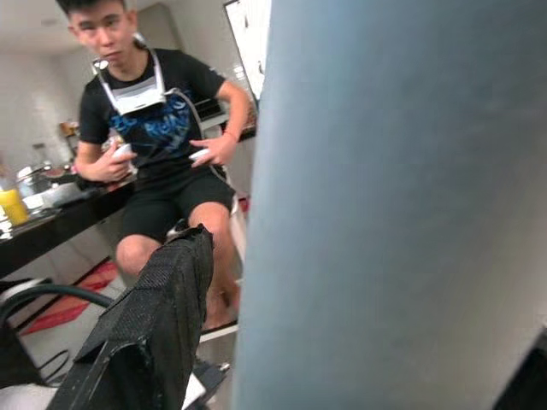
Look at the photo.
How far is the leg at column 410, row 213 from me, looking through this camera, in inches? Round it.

2

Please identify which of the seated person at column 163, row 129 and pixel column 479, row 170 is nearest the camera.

pixel column 479, row 170

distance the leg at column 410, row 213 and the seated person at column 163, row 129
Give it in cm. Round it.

122

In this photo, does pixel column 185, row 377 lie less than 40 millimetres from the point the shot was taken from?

no

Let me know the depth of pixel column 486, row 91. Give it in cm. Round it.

5

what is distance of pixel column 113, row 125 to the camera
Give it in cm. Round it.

117

